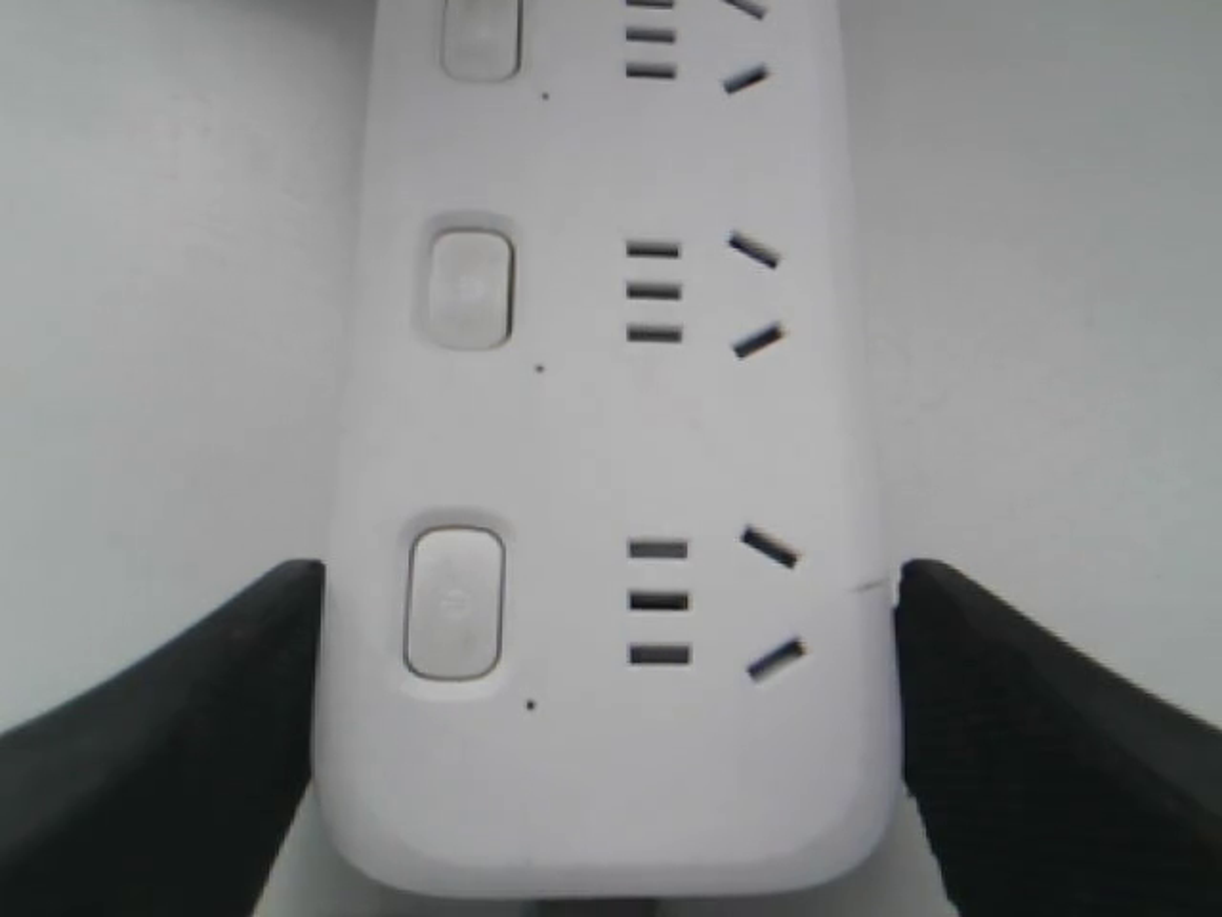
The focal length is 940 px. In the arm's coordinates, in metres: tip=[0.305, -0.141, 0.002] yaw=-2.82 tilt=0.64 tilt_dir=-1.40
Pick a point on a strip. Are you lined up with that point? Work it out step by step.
Strip: pixel (611, 440)
Spot straight below the gripper: (620, 666)
Offset right in the picture ≈ -0.003 m
Offset up in the picture ≈ 0.027 m
Picture right, in the arm's axes = (cos(yaw), sin(yaw)) = (cos(-2.82), sin(-2.82)) = (-0.949, -0.316)
Picture up, in the arm's axes = (-sin(yaw), cos(yaw)) = (0.316, -0.949)
Move = offset right * picture right + offset up * picture up = -0.003 * (-0.949, -0.316) + 0.027 * (0.316, -0.949) = (0.011, -0.025) m
New position = tip + move = (0.305, -0.141) + (0.011, -0.025) = (0.316, -0.166) m
Distance to move = sqrt(0.011^2 + (-0.025)^2) = 0.027 m
Lined up (within 0.02 m)? 0.027 >= 0.02, so no
